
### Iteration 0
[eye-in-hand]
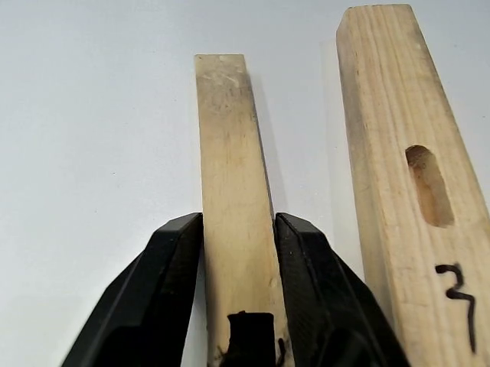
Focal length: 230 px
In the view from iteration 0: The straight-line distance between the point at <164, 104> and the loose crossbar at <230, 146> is 0.049 metres.
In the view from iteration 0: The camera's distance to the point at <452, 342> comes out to 0.067 metres.

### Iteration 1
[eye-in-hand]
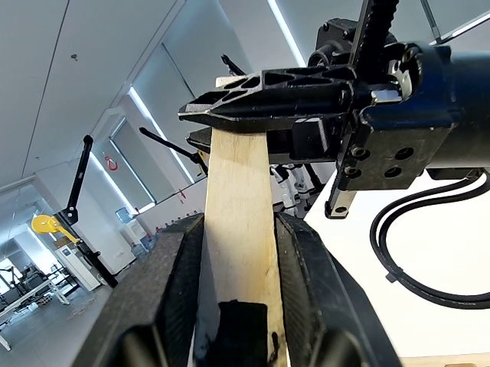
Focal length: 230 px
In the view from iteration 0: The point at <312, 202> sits 0.105 metres from the camera.

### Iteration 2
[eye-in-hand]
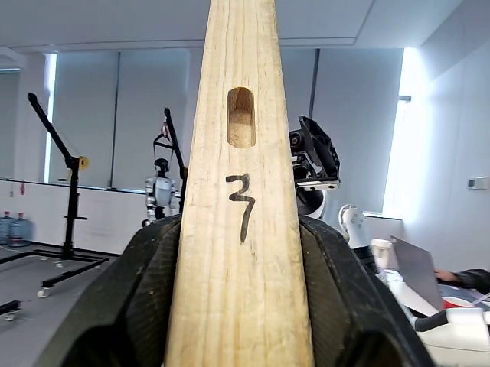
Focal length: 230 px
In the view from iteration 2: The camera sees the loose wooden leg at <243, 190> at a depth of 0.082 metres.
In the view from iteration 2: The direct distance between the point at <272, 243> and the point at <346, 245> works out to 0.022 metres.
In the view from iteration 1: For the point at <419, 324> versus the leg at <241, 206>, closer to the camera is the leg at <241, 206>.
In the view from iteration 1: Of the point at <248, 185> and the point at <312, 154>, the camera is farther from the point at <312, 154>.
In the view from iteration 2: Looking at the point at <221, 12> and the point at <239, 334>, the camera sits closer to the point at <239, 334>.
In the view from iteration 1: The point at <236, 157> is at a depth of 0.108 metres.
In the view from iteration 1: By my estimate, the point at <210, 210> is 0.095 metres from the camera.
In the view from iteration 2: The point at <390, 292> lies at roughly 0.056 metres from the camera.
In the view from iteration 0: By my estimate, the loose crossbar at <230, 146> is 0.103 metres from the camera.
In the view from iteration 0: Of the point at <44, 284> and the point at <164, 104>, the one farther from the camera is the point at <164, 104>.
